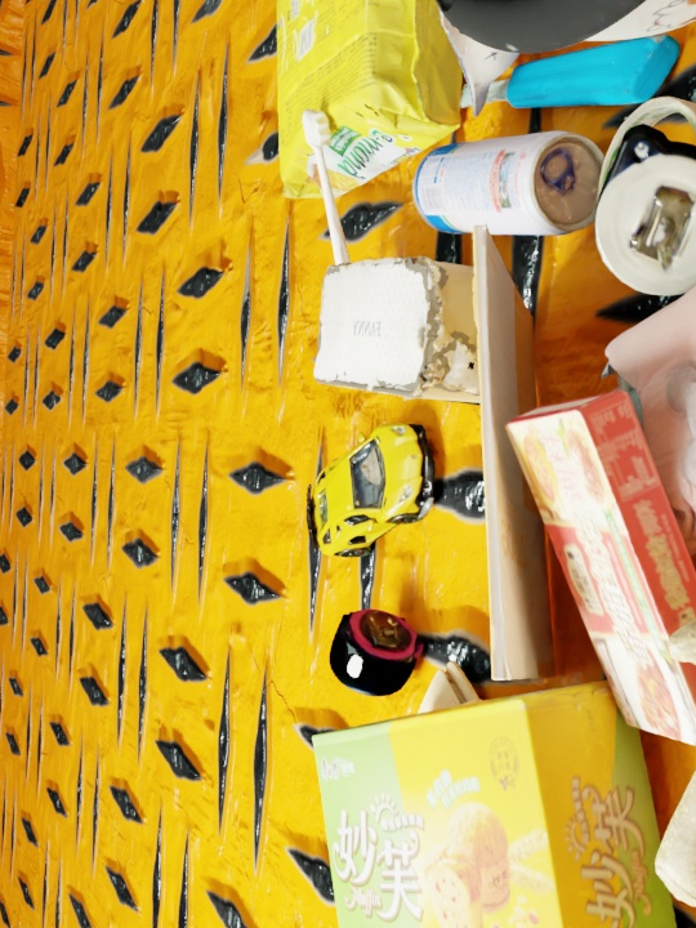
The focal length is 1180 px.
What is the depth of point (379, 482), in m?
0.79
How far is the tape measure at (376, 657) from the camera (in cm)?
77.1
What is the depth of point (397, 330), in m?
0.73
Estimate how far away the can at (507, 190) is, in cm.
65.7
